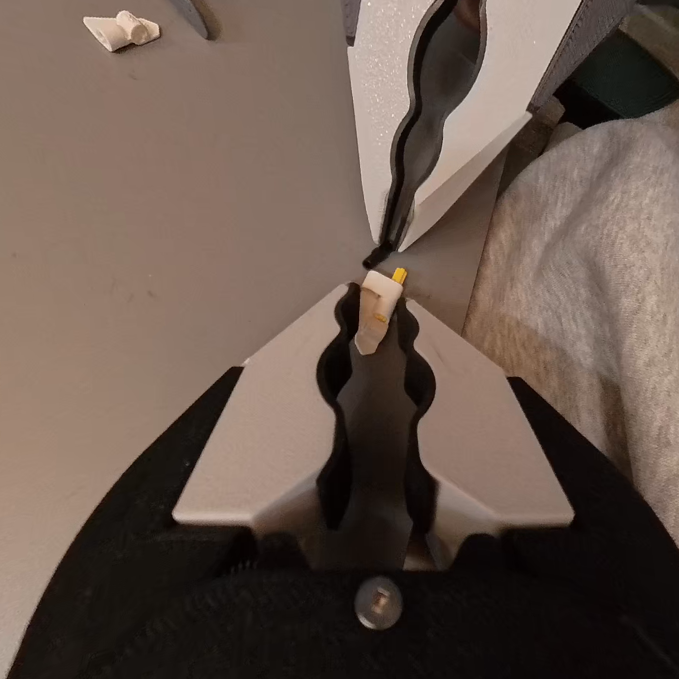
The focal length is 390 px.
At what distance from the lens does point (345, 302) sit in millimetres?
126

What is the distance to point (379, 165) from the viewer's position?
0.135 m

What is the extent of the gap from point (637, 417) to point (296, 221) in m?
0.135

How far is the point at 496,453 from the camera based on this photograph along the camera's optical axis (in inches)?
2.84

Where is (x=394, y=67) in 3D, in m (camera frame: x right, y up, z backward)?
(0.018, 0.085, -0.120)

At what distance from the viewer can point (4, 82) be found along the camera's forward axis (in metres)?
0.147

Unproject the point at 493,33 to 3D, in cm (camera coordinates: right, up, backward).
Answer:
(4.5, 8.8, -10.8)

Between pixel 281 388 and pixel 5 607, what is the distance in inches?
3.81

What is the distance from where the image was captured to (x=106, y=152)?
14.8 centimetres

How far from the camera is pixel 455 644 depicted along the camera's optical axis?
45mm

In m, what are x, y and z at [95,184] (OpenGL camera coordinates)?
(-0.082, 0.053, -0.145)

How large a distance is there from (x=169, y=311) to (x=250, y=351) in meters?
0.030

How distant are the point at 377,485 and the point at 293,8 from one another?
0.684 feet

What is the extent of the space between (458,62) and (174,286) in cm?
17.8

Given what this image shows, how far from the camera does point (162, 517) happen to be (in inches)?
2.67

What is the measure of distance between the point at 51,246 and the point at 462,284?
14.8 cm

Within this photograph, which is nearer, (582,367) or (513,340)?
(582,367)

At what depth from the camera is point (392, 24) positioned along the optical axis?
0.115 meters

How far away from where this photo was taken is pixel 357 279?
0.156 meters
